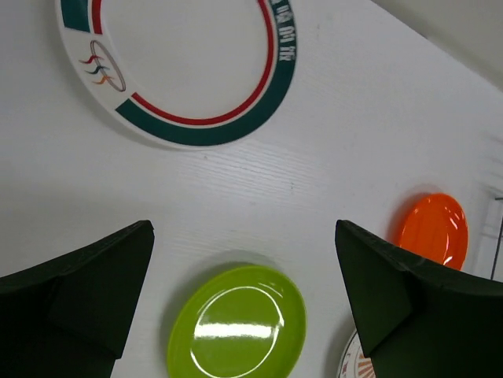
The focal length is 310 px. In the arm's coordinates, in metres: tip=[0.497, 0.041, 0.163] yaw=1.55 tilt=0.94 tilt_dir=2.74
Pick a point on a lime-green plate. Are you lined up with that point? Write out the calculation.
Lime-green plate: at (240, 328)
Spot straight below the gripper: (175, 205)
Gap right in the image ≈ 0.063 m
Gap up in the image ≈ -0.129 m
Image right, in the arm's axes = (cos(yaw), sin(yaw)) = (cos(1.55), sin(1.55)) = (0.021, 1.000)
Image up, in the arm's axes = (-sin(yaw), cos(yaw)) = (-1.000, 0.021)
Move = gap right * image right + gap up * image up = 0.063 * (0.021, 1.000) + (-0.129) * (-1.000, 0.021) = (0.130, 0.060) m
Target = tip + move = (0.497, 0.041) + (0.130, 0.060) = (0.627, 0.101) m
Distance to move = sqrt(0.130^2 + 0.060^2) = 0.143 m
Lined up (within 0.02 m)? 0.143 >= 0.02, so no
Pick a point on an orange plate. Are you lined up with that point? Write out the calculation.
Orange plate: at (434, 231)
Spot straight below the gripper: (175, 205)
Gap right in the image ≈ 0.362 m
Gap up in the image ≈ -0.052 m
Image right, in the arm's axes = (cos(yaw), sin(yaw)) = (cos(1.55), sin(1.55)) = (0.021, 1.000)
Image up, in the arm's axes = (-sin(yaw), cos(yaw)) = (-1.000, 0.021)
Move = gap right * image right + gap up * image up = 0.362 * (0.021, 1.000) + (-0.052) * (-1.000, 0.021) = (0.060, 0.361) m
Target = tip + move = (0.497, 0.041) + (0.060, 0.361) = (0.557, 0.402) m
Distance to move = sqrt(0.060^2 + 0.361^2) = 0.366 m
Lined up (within 0.02 m)? 0.366 >= 0.02, so no
